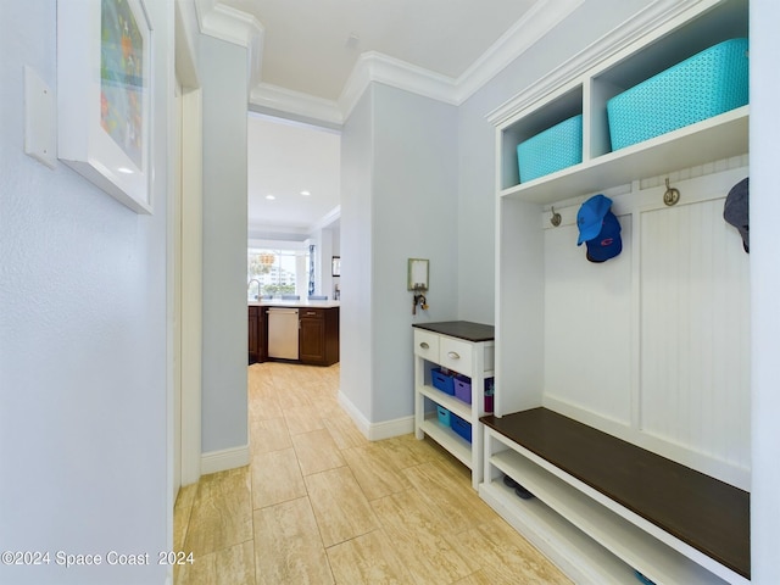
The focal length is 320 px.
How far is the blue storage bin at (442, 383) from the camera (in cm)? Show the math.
Edge pixels: (431, 369), (453, 395)
Physical span ≈ 23.2 cm
Span in the image = √((453 − 431)² + (395 − 369)²) = 34 px
Distance = focal length × physical span / span in the image = 320 × 23.2 / 34 = 218.4 cm
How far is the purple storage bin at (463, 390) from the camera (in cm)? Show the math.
Edge pixels: (462, 375), (463, 401)
Physical span ≈ 15.9 cm
Span in the image = √((463 − 462)² + (401 − 375)²) = 26 px
Distance = focal length × physical span / span in the image = 320 × 15.9 / 26 = 195.7 cm
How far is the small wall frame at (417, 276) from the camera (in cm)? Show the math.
Edge pixels: (418, 258), (418, 290)
Physical span ≈ 23.8 cm
Span in the image = 290 − 258 = 32 px
Distance = focal length × physical span / span in the image = 320 × 23.8 / 32 = 238.0 cm
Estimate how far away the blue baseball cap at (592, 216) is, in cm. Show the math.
Edge pixels: (601, 194), (578, 245)
Physical span ≈ 24.3 cm
Span in the image = √((601 − 578)² + (245 − 194)²) = 56 px
Distance = focal length × physical span / span in the image = 320 × 24.3 / 56 = 138.9 cm
